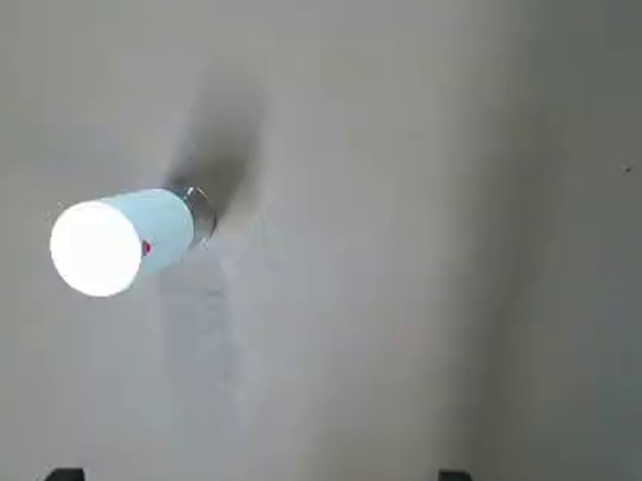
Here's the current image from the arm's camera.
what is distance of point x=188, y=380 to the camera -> Maybe 56.9 centimeters.
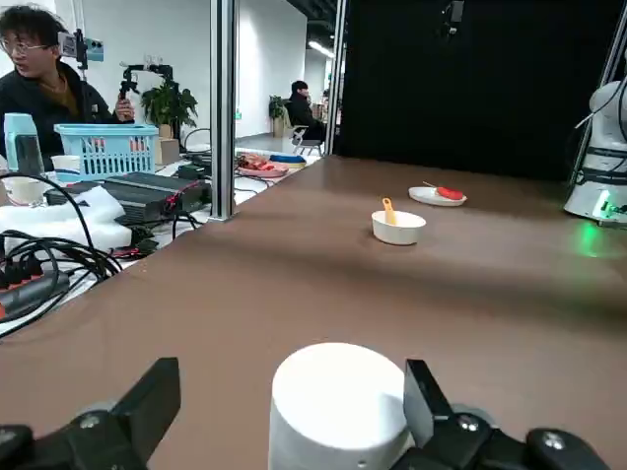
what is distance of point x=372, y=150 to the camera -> Maybe 192.1 centimeters.
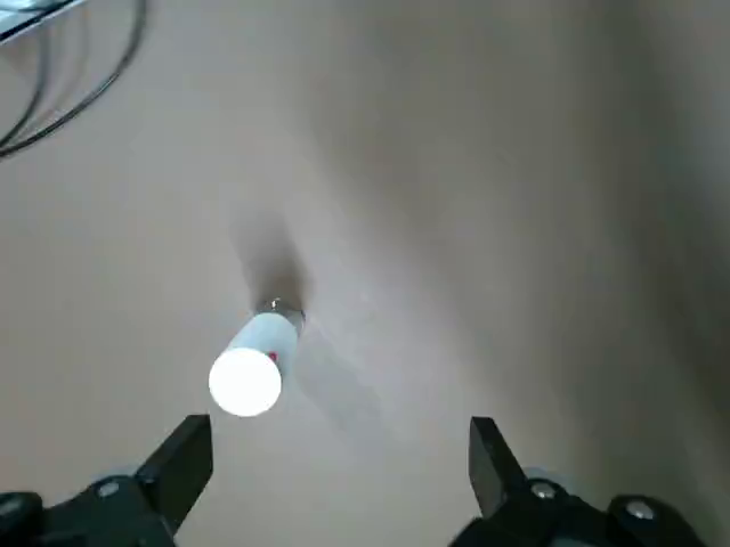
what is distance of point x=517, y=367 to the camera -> Maybe 55.3 centimeters.
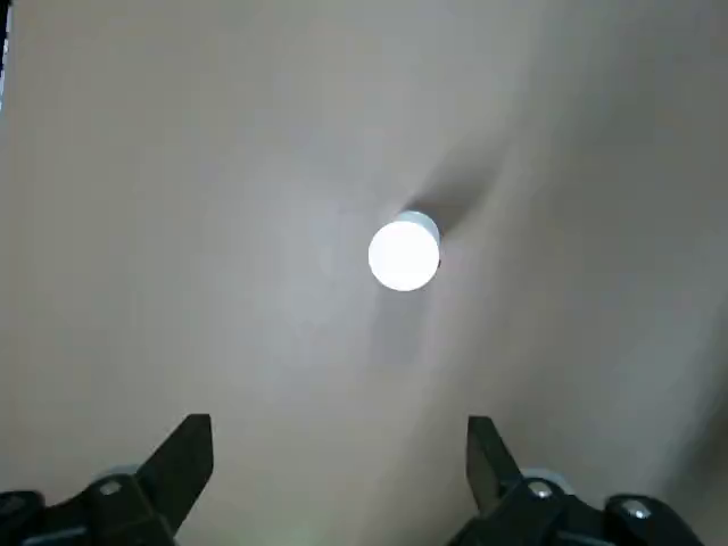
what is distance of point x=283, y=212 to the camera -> Maybe 56.4 centimeters.
